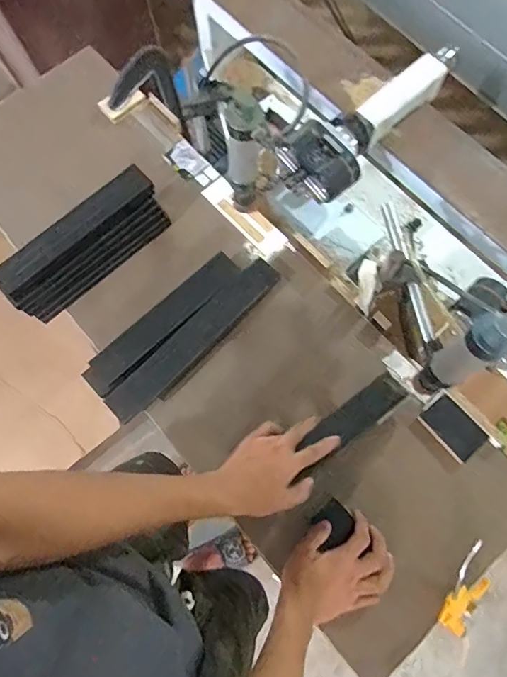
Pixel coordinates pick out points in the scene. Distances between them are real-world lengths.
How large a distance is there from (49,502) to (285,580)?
0.354 metres

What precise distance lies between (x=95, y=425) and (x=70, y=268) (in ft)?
2.904

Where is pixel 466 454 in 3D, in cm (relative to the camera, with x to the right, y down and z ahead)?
(32.7, 17.6, 67.8)

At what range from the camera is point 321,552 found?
620 mm

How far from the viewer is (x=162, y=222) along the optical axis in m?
0.796

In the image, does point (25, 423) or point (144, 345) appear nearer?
point (144, 345)

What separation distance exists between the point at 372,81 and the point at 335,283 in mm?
509

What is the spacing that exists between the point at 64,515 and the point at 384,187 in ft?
3.455

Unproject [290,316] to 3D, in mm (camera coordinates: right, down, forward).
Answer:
(65, -38, 772)

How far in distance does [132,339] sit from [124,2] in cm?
151.5

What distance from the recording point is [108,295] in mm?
800

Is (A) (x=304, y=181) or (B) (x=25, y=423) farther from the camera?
(B) (x=25, y=423)

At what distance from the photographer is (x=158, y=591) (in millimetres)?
509

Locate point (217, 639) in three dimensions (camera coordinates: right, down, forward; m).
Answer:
(-0.049, 0.405, 0.602)

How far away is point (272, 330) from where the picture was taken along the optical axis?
77.5 centimetres

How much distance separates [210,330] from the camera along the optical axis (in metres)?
0.716

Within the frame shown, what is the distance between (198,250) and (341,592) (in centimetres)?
59.2

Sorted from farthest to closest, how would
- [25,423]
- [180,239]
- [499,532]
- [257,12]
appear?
[25,423] → [257,12] → [180,239] → [499,532]

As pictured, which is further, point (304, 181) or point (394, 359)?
point (304, 181)

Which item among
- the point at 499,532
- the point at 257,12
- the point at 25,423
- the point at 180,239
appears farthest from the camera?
the point at 25,423

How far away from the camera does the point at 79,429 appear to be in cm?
149.9

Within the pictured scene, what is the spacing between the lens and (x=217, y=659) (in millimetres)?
585

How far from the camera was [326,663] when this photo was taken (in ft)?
4.545
